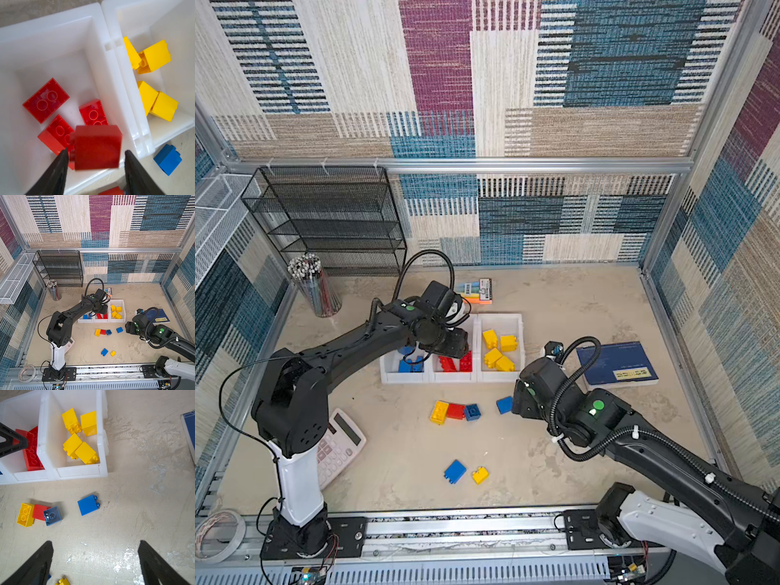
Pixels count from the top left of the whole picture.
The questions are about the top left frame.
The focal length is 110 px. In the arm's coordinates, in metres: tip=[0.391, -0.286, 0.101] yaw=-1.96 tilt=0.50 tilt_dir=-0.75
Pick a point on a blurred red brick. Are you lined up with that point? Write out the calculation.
Blurred red brick: at (97, 146)
Going straight down, the gripper lands at: (96, 157)
Error right in the image ~ -0.001 m
Error up in the image ~ 0.013 m
Image right, in the arm's axes = (cos(yaw), sin(yaw)) = (cos(-1.96), sin(-1.96)) = (-0.379, -0.925)
Image up, in the arm's axes = (-sin(yaw), cos(yaw)) = (0.925, -0.379)
Move = error right * image right + error up * image up = -0.001 * (-0.379, -0.925) + 0.013 * (0.925, -0.379) = (0.012, -0.004) m
New position = tip + move = (0.391, -0.286) + (0.012, -0.004) = (0.403, -0.290) m
Length of the move = sqrt(0.012**2 + (-0.004)**2) = 0.013 m
Lined up (within 0.02 m)? 0.013 < 0.02, so yes
